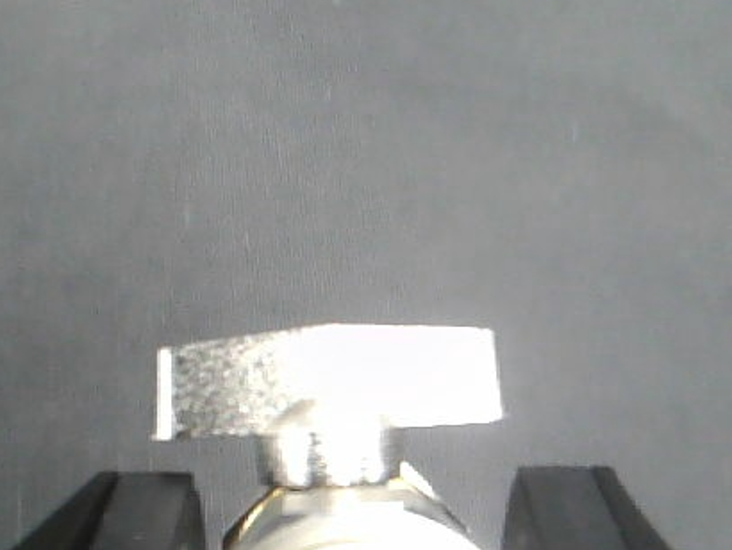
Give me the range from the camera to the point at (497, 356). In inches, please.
roughly 18.6 in
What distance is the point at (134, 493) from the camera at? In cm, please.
roughly 10.5 cm
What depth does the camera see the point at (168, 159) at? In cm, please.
roughly 51.1 cm
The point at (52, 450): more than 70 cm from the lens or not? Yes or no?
no
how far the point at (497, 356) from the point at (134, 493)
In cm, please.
roughly 38.1 cm
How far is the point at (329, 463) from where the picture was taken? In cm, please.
roughly 10.9 cm
